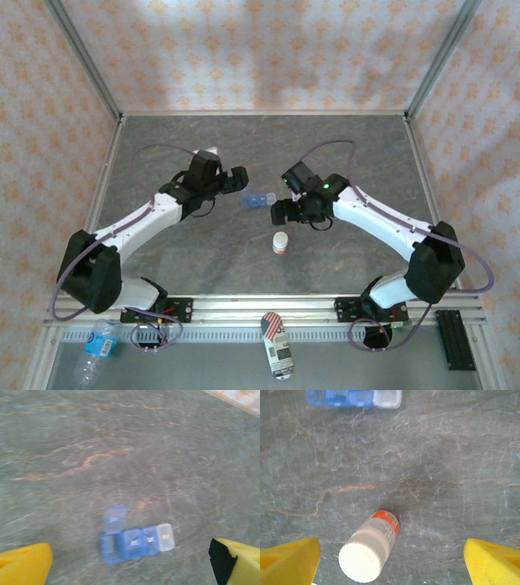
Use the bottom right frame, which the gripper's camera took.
up/down move to align with the containers at pixel 353,397 (tool frame) (cm; count up as positive):
8.4
sideways move to the containers at pixel 353,397 (cm; use signs: + is right):
-4.3
axial distance tip to the containers at pixel 353,397 (cm):
13.3
